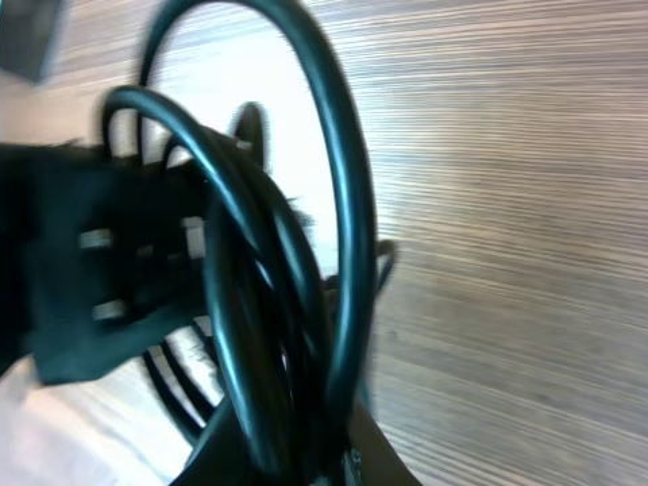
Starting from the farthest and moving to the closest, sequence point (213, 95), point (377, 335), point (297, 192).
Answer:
point (213, 95) → point (297, 192) → point (377, 335)

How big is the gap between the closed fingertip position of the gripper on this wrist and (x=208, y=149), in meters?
0.057

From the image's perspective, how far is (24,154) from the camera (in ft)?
0.343

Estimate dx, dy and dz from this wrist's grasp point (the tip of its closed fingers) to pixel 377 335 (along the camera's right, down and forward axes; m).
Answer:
(0.041, 0.029, 0.207)

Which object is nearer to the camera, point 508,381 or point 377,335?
point 508,381

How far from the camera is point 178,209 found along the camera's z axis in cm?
12.8

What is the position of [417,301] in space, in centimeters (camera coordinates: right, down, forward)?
(6.1, 3.8, 29.0)

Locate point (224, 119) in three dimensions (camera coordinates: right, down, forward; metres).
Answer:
(-0.083, -0.104, 0.363)

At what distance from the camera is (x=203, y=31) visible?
0.374 metres

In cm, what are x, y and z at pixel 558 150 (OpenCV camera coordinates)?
(13.3, -5.3, 25.4)

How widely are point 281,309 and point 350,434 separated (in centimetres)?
2.4

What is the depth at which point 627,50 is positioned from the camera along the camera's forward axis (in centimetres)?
24.0

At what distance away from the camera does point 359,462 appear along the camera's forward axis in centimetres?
6.1

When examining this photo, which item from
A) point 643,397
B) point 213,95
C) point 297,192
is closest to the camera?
point 643,397

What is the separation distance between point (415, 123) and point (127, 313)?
0.227 meters

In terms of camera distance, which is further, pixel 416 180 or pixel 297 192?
pixel 297 192

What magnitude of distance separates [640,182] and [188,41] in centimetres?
35.4

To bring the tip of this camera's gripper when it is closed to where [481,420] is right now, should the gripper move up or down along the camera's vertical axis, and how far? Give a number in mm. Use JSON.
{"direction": "down", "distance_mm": 74}

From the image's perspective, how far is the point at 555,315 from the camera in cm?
25.5

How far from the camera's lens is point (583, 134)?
24.9 centimetres

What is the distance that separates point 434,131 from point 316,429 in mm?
245

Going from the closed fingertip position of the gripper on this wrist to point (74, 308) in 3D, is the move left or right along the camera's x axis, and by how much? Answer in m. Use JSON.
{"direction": "left", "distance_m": 0.063}

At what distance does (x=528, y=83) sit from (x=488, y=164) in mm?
51

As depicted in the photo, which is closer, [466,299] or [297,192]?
[466,299]

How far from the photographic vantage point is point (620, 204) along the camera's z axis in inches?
9.49

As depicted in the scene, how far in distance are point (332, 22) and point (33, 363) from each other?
0.965 ft

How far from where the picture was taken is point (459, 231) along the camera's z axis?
278mm
